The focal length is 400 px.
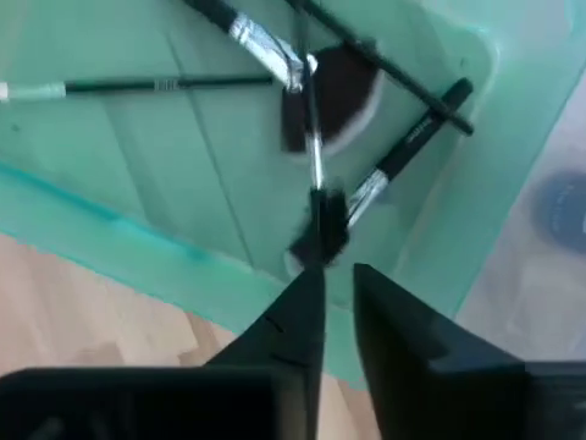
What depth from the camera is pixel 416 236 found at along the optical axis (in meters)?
0.220

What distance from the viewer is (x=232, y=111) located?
0.212 m

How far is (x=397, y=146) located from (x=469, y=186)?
43mm

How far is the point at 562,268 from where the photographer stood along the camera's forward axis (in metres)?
0.224

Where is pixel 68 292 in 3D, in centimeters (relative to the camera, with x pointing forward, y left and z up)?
(22.7, 12.5, -4.1)

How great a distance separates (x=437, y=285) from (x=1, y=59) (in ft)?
0.822

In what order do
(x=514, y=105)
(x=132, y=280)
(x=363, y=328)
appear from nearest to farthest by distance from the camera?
(x=363, y=328), (x=514, y=105), (x=132, y=280)

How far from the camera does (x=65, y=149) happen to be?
0.215 meters

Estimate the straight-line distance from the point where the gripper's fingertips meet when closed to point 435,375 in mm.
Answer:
51

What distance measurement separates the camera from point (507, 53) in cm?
20.7

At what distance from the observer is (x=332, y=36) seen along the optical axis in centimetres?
20.6

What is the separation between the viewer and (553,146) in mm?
214

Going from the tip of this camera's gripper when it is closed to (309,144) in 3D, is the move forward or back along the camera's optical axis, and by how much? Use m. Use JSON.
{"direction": "forward", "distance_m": 0.104}

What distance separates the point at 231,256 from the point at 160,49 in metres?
0.114

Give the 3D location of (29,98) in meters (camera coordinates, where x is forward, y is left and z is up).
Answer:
(0.211, 0.137, 0.063)

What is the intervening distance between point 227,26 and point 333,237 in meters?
0.122

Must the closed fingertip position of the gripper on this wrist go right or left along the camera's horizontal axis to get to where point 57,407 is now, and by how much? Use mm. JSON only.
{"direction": "left", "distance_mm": 37}

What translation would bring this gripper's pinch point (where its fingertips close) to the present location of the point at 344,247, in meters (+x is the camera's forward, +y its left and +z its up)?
(0.112, -0.014, 0.003)

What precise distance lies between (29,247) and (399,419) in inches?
8.75

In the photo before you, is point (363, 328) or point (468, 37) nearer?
point (363, 328)

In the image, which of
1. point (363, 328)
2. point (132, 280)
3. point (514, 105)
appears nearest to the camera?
point (363, 328)

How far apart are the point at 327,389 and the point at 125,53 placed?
0.713 ft

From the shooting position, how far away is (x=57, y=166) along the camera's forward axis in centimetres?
21.6

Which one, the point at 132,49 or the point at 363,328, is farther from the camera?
the point at 132,49

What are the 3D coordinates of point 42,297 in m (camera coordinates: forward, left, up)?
(0.227, 0.140, -0.043)

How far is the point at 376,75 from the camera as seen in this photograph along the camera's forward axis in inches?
8.19

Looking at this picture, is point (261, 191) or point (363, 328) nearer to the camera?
point (363, 328)
